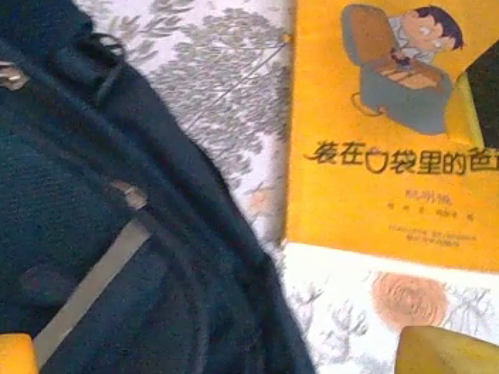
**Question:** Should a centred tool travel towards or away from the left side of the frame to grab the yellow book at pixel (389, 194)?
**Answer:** away from

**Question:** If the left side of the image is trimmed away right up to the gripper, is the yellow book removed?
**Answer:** no

